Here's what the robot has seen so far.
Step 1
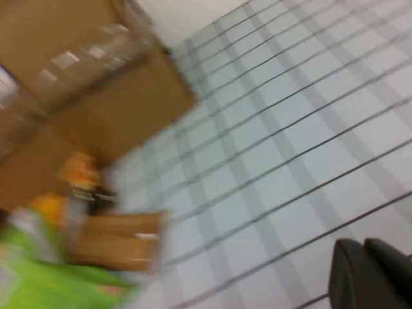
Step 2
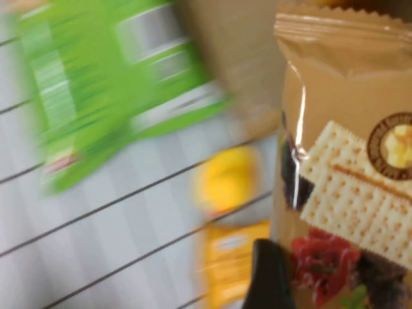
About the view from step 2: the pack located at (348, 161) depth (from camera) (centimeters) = 9.9
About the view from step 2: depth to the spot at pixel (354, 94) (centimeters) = 9.7
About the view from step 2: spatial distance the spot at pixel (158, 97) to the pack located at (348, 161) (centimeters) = 18.3
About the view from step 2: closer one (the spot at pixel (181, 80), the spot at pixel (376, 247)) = spot at pixel (376, 247)
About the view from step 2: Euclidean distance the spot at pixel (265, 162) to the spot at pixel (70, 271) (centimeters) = 17.0
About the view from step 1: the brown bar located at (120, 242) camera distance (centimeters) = 36.5
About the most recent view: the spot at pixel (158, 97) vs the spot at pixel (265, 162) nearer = spot at pixel (158, 97)
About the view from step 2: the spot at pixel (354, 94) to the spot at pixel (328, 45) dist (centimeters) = 1.4
